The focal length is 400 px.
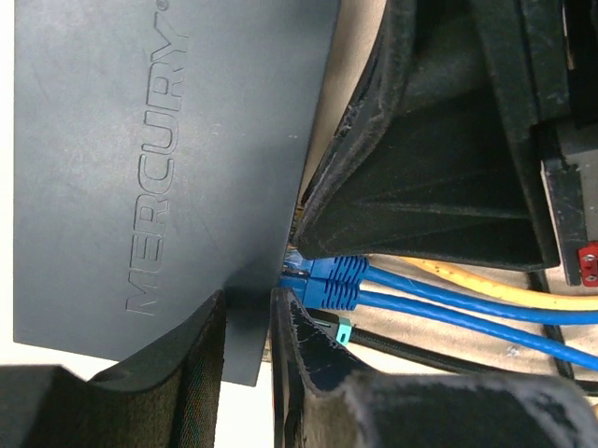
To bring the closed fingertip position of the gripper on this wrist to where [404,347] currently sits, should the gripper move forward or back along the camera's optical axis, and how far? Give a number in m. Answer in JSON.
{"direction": "forward", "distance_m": 0.028}

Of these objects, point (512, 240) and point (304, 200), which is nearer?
point (512, 240)

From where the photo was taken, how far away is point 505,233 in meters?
0.11

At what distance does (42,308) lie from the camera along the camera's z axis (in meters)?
0.14

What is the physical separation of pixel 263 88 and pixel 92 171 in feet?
0.20

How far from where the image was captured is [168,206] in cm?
13.1

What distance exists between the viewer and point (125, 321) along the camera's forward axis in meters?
0.14

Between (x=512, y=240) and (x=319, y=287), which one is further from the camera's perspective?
(x=319, y=287)

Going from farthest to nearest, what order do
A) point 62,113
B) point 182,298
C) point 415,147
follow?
point 182,298, point 62,113, point 415,147

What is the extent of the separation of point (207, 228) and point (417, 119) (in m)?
0.08

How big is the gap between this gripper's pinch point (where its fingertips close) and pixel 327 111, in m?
0.07

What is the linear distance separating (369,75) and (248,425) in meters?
0.17

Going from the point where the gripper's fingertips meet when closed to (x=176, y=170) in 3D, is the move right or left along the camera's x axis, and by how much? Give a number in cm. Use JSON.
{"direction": "left", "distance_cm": 2.3}

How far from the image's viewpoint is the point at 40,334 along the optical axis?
0.14m

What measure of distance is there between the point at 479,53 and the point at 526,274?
13.2 centimetres

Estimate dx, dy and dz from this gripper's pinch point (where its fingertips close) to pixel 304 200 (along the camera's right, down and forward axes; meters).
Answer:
(0.019, -0.035, 0.006)

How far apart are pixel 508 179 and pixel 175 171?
0.10 metres

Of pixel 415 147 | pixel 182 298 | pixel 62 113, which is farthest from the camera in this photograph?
pixel 182 298

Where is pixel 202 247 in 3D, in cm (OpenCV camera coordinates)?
(-3.4, 0.8, 13.6)

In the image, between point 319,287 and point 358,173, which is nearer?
point 358,173

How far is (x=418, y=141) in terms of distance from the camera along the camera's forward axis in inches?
3.81

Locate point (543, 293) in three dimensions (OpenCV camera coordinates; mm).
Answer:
(96, 28, 164)

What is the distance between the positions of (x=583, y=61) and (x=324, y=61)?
69mm

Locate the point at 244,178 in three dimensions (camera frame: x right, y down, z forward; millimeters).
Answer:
(-18, -15, 129)

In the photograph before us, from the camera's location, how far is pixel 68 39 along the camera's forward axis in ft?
0.38

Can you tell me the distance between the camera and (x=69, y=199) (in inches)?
5.08

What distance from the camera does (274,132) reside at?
12.5cm
